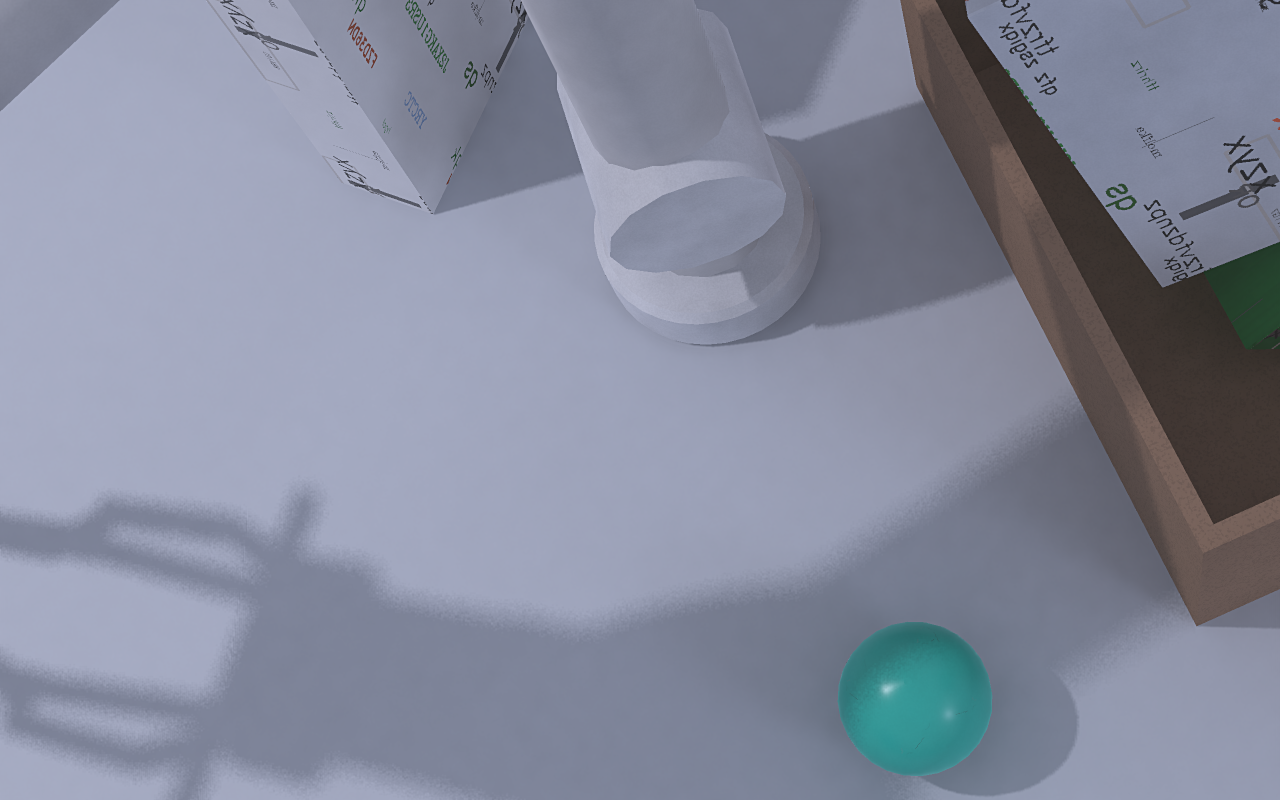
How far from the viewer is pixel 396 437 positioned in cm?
116.7

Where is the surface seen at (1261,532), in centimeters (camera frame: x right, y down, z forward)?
(24.8, 5.3, 95.8)

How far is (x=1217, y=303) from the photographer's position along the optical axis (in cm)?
110.6

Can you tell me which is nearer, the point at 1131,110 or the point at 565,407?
the point at 1131,110

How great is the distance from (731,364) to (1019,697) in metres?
0.210

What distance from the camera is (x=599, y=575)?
1123 mm

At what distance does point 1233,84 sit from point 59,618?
611mm

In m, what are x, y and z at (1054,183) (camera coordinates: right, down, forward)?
(0.197, -0.103, 1.141)

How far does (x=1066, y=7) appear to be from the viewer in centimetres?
89.6

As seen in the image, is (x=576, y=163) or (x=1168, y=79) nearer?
(x=1168, y=79)

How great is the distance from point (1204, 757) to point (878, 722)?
0.148m

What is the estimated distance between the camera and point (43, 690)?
1159 millimetres

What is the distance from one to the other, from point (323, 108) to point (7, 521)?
0.883 feet

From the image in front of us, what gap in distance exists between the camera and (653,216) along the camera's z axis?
102.2 centimetres

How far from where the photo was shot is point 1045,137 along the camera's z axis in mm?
1150

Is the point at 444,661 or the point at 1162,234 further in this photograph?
the point at 444,661

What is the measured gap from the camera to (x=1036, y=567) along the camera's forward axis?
108.5 centimetres

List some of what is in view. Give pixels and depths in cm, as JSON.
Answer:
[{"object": "ball", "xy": [915, 698], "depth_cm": 100.9}]
